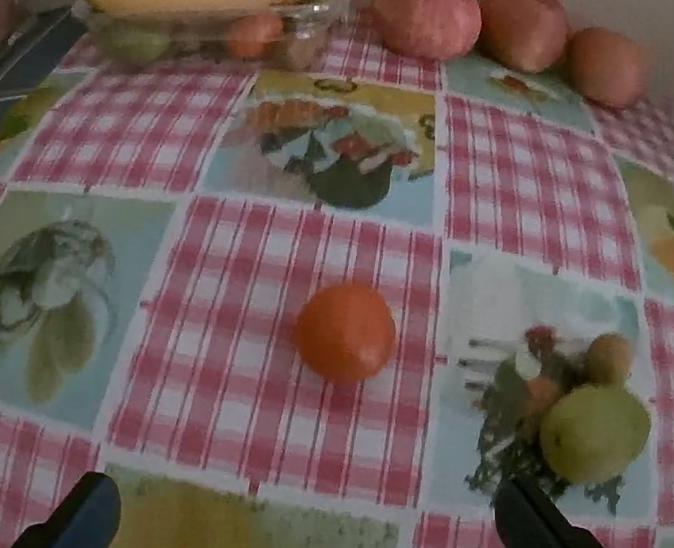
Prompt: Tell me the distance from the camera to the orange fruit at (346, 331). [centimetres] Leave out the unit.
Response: 15.2

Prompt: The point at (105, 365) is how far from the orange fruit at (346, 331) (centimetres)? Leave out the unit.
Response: 10.0

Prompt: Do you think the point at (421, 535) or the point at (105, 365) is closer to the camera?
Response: point at (421, 535)

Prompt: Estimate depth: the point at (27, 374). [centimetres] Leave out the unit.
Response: 15.8

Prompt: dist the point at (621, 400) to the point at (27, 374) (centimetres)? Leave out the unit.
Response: 24.4

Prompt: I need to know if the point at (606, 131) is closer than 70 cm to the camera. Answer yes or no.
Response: Yes

